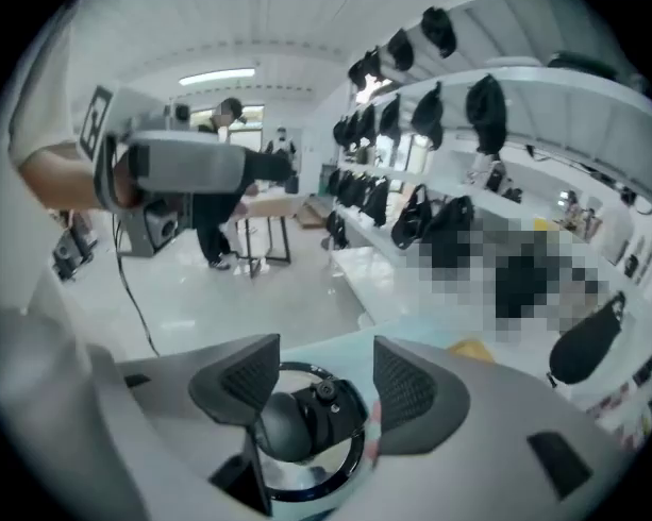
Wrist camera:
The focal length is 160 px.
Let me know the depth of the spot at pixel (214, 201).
14.0 centimeters.
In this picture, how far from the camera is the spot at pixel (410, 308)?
106.3 centimeters.
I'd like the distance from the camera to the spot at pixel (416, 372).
6.3 centimeters.
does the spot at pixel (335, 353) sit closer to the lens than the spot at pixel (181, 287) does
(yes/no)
Yes.
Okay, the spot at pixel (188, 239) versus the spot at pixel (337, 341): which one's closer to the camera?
The spot at pixel (337, 341).
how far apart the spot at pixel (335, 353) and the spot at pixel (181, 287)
165.0 centimeters.
